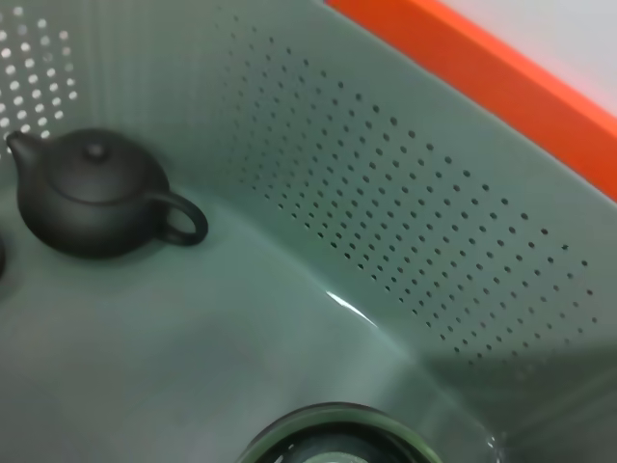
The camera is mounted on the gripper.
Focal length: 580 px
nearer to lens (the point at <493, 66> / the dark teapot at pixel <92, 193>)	point at <493, 66>
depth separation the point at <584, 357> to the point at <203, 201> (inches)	4
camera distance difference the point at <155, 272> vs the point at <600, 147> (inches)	5
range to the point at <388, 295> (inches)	14
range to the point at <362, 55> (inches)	10
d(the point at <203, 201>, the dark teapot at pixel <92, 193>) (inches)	3
